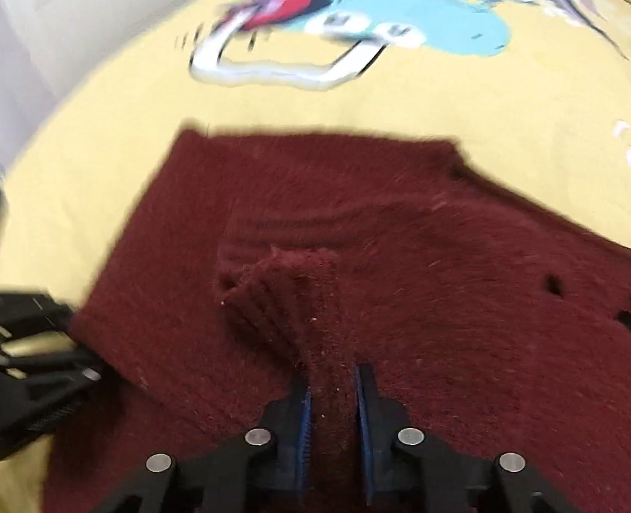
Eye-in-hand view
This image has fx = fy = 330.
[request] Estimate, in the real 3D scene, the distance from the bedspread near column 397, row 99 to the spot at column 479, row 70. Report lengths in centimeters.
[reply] Approx. 12.3 cm
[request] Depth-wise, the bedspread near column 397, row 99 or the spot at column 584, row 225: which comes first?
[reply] The spot at column 584, row 225
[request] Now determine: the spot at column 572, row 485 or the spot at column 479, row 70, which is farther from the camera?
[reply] The spot at column 479, row 70
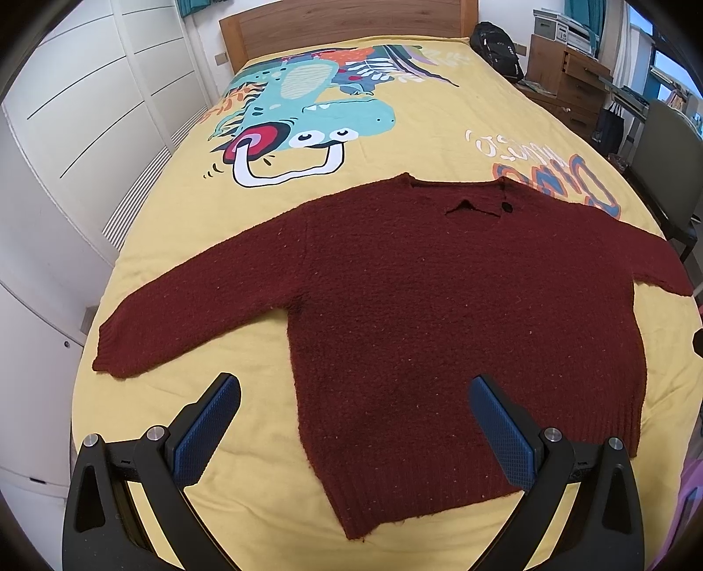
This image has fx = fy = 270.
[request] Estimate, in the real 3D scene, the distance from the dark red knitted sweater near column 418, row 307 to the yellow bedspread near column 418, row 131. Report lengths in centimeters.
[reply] Approx. 45.0 cm
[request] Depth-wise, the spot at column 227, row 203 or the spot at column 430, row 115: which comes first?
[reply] The spot at column 227, row 203
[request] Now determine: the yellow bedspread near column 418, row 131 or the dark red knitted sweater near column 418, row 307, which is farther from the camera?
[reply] The yellow bedspread
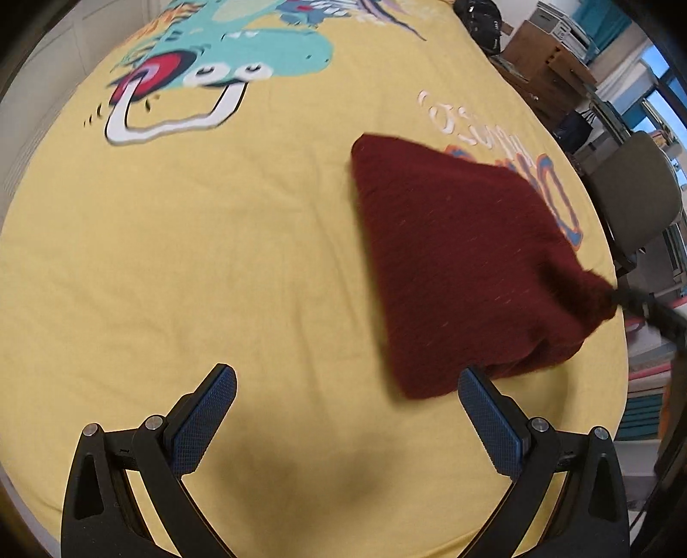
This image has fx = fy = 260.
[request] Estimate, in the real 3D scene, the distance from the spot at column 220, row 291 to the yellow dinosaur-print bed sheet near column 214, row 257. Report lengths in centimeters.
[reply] Approx. 3.0 cm
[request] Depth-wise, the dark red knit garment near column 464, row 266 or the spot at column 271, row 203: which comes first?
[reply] The dark red knit garment near column 464, row 266
